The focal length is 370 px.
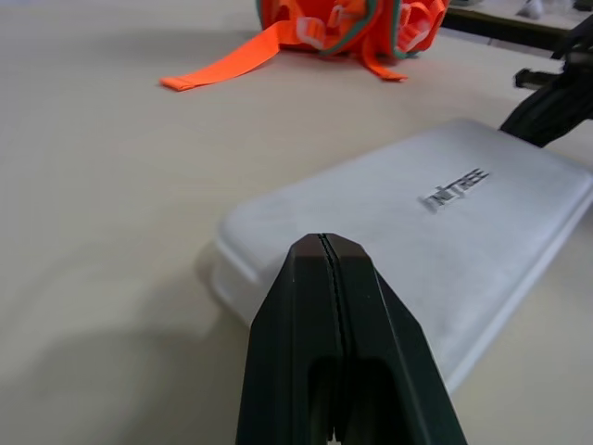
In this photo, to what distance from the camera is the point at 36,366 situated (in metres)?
0.106

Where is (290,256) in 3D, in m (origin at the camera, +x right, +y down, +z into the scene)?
(-0.001, 0.007, 0.078)

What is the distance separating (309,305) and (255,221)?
2.37 inches

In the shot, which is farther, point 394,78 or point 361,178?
point 394,78

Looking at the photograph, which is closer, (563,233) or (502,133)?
(563,233)

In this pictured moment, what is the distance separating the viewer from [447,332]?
0.100 m

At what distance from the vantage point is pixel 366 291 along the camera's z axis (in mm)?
68

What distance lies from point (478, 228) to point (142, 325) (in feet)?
0.416

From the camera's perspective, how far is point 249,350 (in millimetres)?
62

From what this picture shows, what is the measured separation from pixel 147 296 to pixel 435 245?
0.336 ft

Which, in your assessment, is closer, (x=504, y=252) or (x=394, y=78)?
(x=504, y=252)

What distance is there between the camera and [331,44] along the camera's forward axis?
0.387 m

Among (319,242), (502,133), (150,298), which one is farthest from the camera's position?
(502,133)

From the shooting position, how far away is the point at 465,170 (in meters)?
0.175

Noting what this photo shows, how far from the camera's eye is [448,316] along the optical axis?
0.103 metres

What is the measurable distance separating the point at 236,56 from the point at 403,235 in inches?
10.42

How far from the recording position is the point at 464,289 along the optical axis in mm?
113

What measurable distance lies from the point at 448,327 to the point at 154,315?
3.64 inches

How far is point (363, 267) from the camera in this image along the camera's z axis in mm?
74

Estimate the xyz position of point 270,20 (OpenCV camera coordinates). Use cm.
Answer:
(-2.8, -21.4, 38.1)

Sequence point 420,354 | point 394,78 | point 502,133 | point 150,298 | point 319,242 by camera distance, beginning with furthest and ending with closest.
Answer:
point 394,78 > point 502,133 > point 150,298 > point 319,242 > point 420,354

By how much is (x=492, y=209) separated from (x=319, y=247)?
10.5 centimetres

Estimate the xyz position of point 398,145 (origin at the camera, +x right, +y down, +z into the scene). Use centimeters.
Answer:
(5.2, -4.0, 18.5)
